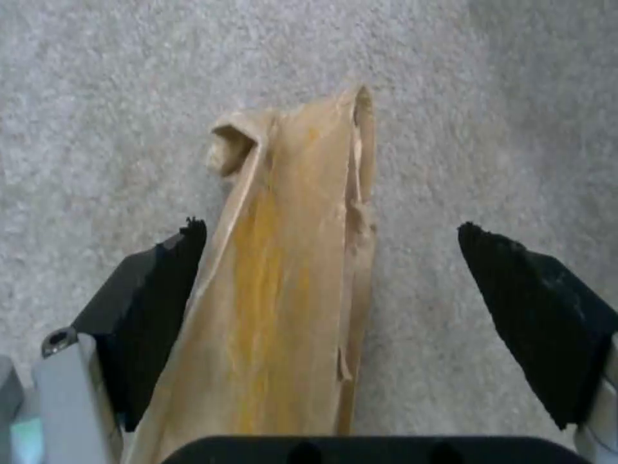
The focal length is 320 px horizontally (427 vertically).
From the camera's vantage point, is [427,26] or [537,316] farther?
[427,26]

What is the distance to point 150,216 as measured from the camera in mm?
154

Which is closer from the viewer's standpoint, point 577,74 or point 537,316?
point 537,316

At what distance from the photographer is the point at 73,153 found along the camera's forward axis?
0.154 m

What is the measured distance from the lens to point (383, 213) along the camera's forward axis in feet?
0.573

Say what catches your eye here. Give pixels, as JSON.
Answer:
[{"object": "tan paper", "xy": [290, 284]}]

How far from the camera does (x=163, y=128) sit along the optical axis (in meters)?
0.164

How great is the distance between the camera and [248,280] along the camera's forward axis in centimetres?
12.8

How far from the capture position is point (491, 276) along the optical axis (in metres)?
0.106

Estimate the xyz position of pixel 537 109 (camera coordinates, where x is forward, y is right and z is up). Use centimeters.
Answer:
(20.7, 15.1, 6.2)

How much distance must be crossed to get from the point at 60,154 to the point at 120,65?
4.6cm

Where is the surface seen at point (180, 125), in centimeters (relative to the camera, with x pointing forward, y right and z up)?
(16.6, -6.8, 4.3)

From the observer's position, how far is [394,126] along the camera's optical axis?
18.7cm

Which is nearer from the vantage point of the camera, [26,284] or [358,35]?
[26,284]

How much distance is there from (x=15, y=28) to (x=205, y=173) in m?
0.112

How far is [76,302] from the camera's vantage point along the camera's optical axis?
0.463 feet

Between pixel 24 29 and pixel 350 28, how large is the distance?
0.177 m
